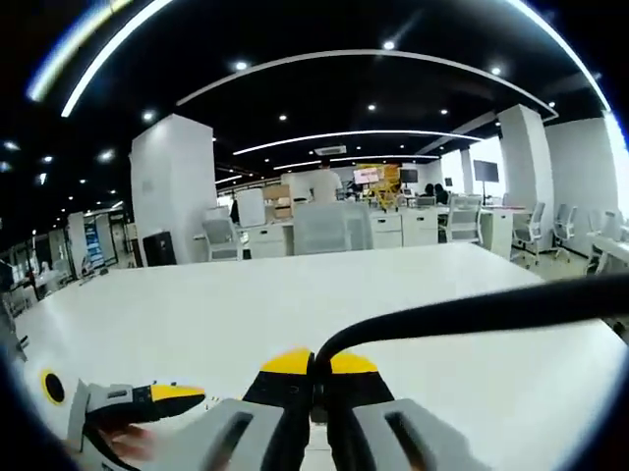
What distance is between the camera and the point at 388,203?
87.04 inches

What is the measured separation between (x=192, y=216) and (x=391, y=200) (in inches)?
99.81

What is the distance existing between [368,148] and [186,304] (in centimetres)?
544.2

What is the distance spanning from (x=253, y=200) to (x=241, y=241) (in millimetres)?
480

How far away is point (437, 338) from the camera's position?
22.4 centimetres

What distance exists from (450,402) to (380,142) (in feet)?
18.64

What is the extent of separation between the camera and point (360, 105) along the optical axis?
3.15 metres

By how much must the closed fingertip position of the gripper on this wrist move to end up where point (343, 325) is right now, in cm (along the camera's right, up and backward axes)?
(2.7, -5.8, -16.8)

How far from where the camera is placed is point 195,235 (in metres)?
2.45

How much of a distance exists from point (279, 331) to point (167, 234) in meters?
2.52

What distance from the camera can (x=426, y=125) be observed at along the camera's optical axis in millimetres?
3764

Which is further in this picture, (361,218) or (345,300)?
(361,218)

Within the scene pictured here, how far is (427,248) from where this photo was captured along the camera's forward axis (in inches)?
24.94

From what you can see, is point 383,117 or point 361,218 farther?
point 383,117

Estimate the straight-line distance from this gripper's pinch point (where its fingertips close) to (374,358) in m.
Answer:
0.13

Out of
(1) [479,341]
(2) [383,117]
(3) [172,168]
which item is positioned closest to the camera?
(1) [479,341]

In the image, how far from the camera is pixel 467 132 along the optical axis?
3.66 m

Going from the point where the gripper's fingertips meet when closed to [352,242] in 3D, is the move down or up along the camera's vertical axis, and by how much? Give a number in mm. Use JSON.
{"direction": "up", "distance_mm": 93}

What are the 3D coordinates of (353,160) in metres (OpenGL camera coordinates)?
(0.922, 2.310, -4.965)

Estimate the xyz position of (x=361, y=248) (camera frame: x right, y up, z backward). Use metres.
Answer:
(0.243, 0.005, -1.143)

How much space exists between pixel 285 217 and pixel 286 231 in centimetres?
74.8

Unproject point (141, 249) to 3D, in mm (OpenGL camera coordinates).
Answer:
(-2610, 0, -2252)

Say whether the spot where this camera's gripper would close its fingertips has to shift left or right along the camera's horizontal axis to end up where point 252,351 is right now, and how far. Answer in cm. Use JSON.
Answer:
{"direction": "left", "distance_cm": 10.1}

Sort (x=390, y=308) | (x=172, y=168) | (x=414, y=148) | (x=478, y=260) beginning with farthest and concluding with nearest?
(x=414, y=148), (x=172, y=168), (x=478, y=260), (x=390, y=308)

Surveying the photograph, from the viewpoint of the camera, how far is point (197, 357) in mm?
230

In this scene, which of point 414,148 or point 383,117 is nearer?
point 383,117

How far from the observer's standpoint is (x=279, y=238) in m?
2.10
